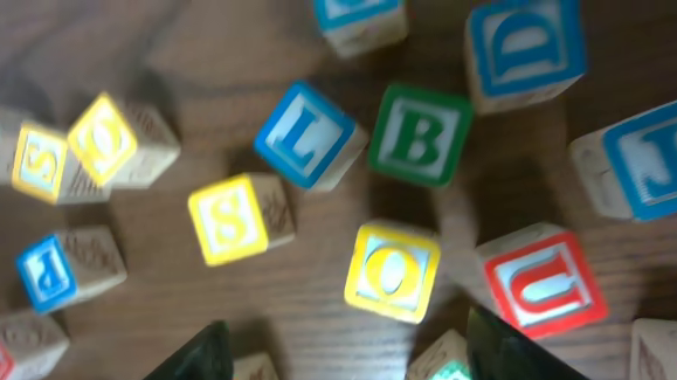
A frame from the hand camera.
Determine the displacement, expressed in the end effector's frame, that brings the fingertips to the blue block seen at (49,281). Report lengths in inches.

5.4 inches left / 1.3 inches down / 3.0 inches forward

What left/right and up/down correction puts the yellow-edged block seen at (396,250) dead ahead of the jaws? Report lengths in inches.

0.8 inches right / 0.1 inches up

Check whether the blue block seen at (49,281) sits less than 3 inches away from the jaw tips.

no

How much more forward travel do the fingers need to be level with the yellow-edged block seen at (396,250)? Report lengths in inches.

1.7 inches

